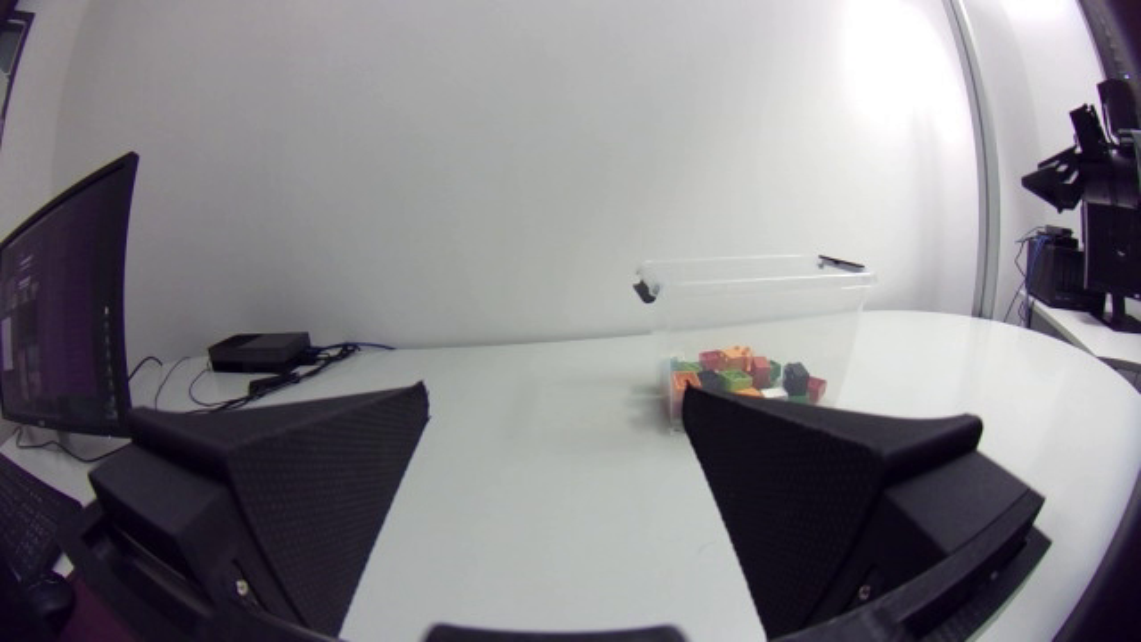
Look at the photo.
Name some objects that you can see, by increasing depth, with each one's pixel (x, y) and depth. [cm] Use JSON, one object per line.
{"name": "clear plastic container", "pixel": [783, 327], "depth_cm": 38.7}
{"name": "colorful toy block", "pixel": [737, 357], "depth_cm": 40.2}
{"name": "colorful toy block", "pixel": [760, 366], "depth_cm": 40.4}
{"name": "colorful toy block", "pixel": [715, 359], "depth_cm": 40.4}
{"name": "colorful toy block", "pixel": [796, 378], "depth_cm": 40.5}
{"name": "colorful toy block", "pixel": [733, 380], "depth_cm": 41.0}
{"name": "colorful toy block", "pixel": [710, 380], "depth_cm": 41.1}

